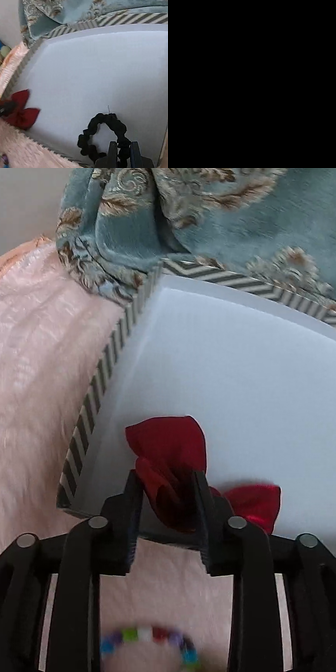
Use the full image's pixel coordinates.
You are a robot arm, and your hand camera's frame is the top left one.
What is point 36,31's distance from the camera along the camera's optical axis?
0.419 meters

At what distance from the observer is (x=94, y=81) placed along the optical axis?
20.8 centimetres

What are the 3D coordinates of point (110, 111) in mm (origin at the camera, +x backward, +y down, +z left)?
(-164, 32, -31)

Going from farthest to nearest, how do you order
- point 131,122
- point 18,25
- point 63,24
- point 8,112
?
point 18,25 → point 63,24 → point 8,112 → point 131,122

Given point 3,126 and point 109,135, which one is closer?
point 109,135

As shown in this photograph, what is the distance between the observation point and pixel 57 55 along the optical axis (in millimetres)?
316

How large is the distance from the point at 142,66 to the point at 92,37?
0.473ft

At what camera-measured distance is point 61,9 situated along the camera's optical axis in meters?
0.373

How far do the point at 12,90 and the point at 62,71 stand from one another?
0.139 meters

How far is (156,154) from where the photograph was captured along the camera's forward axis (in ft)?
0.357

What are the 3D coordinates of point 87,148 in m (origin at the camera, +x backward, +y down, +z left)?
(-0.139, 0.067, -0.001)

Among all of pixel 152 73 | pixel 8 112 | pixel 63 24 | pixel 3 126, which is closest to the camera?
pixel 152 73

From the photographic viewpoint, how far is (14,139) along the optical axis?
234 millimetres

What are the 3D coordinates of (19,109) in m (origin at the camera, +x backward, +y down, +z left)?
(-0.258, 0.042, 0.128)

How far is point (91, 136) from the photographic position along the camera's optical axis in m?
0.156

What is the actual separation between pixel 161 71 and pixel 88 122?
4.41 inches

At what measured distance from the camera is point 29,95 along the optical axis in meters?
0.281

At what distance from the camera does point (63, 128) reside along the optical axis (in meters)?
0.186

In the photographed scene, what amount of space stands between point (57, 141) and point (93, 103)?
0.071 meters

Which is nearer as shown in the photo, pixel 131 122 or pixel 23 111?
pixel 131 122

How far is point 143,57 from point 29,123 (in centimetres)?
20.9

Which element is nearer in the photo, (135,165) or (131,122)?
(135,165)

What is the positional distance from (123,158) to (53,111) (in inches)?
5.44
